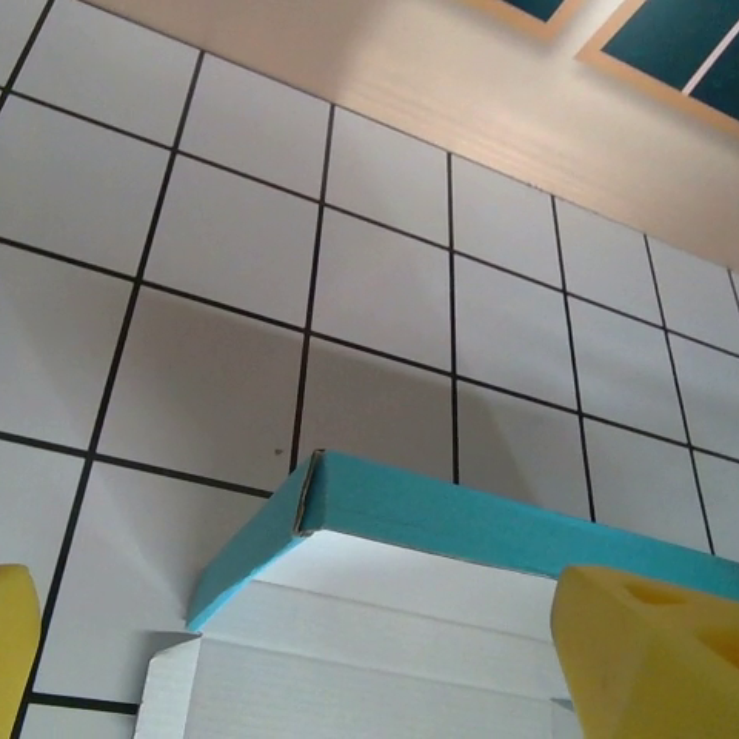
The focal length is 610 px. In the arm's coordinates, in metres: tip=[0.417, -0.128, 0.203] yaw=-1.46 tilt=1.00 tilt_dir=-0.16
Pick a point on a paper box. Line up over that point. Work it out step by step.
Paper box: pixel (377, 604)
Spot straight below the gripper: (112, 653)
Offset right in the image ≈ 0.123 m
Offset up in the image ≈ 0.024 m
Image right, in the arm's axes = (cos(yaw), sin(yaw)) = (cos(-1.46), sin(-1.46)) = (0.111, -0.994)
Image up, in the arm's axes = (-sin(yaw), cos(yaw)) = (0.994, 0.111)
Move = offset right · image right + offset up · image up = 0.123 · (0.111, -0.994) + 0.024 · (0.994, 0.111) = (0.038, -0.120) m
Target = tip + move = (0.417, -0.128) + (0.038, -0.120) = (0.455, -0.248) m
Distance to move = √(0.038² + (-0.120)²) = 0.126 m
Lined up to begin with (within 0.02 m)? 0.126 ≥ 0.02, so no
